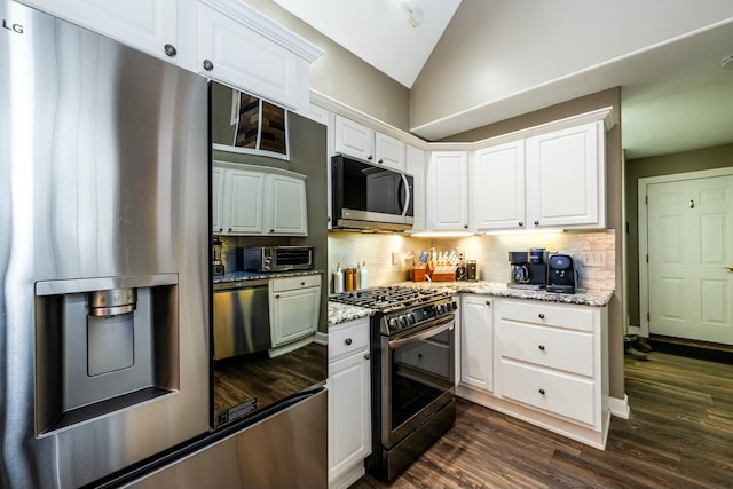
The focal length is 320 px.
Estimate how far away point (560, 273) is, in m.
2.54
